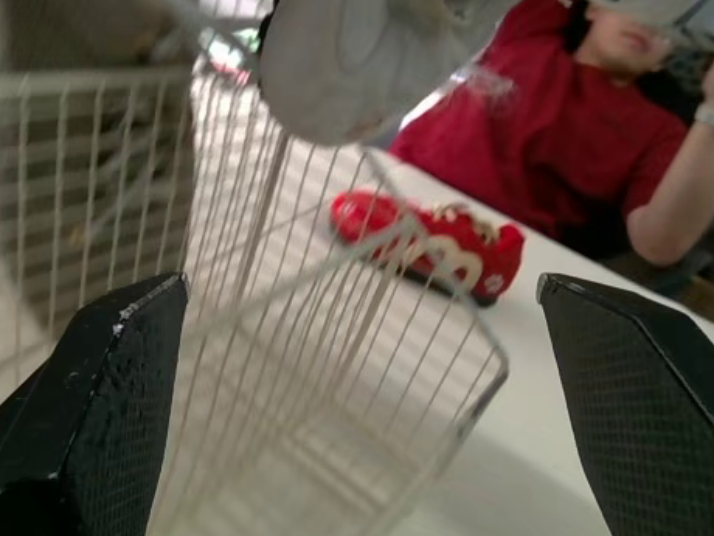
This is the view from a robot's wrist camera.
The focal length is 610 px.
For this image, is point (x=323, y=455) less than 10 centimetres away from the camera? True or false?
False
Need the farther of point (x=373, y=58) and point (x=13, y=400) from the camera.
Point (x=373, y=58)
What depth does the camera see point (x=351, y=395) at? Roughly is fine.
Approx. 39 centimetres
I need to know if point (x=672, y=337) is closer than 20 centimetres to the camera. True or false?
True
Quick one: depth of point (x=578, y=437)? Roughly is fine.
Approx. 9 centimetres
